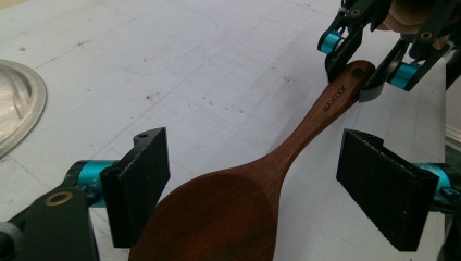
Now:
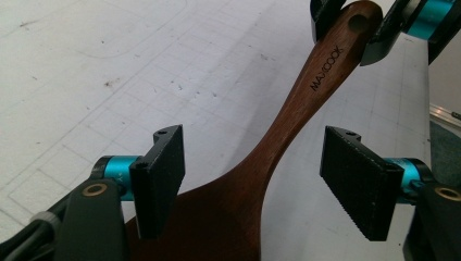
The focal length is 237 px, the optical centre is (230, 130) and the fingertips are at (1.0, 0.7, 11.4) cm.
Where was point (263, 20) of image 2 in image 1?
[287, 44]
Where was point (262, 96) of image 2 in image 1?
[284, 114]
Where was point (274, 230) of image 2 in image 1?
[290, 235]
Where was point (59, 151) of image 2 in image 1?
[108, 153]
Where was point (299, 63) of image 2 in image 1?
[318, 86]
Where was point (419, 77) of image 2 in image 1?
[435, 103]
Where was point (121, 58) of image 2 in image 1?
[160, 75]
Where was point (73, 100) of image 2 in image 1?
[119, 110]
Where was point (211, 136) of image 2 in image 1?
[237, 148]
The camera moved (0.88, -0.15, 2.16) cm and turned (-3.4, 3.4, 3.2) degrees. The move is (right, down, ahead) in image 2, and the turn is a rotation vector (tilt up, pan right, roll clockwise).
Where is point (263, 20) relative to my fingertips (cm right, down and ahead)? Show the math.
In image 1: (287, 44)
Lens distortion: small
With the camera's turn undone = (287, 44) rotated by (3.4, -3.4, -3.2) degrees = (268, 26)
Parallax in y = 26 - 20 = 6 px, too small to triangulate
Estimated depth ≈ 27.8 cm
Right of the camera = (x - centre x) * depth / focal length = (263 - 230) * 27.8 / 237 = 3.9 cm
Down from the camera = (y - centre y) * depth / focal length = (20 - 130) * 27.8 / 237 = -12.9 cm
Offset = (right, down, depth) - fingertips = (3.9, -12.9, 27.8) - (1.0, 0.7, 11.4) = (2.9, -13.6, 16.4) cm
Between the fingers? no
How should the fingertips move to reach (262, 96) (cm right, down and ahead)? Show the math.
In image 1: (284, 114)
Lens distortion: small
With the camera's turn undone = (284, 114) rotated by (3.4, -3.4, -3.2) degrees = (268, 97)
Parallax in x = 268 - 262 = 6 px, too small to triangulate
Estimated depth ≈ 20.7 cm
Right of the camera = (x - centre x) * depth / focal length = (262 - 230) * 20.7 / 237 = 2.8 cm
Down from the camera = (y - centre y) * depth / focal length = (96 - 130) * 20.7 / 237 = -3.0 cm
Offset = (right, down, depth) - fingertips = (2.8, -3.0, 20.7) - (1.0, 0.7, 11.4) = (1.8, -3.7, 9.3) cm
Between the fingers? no
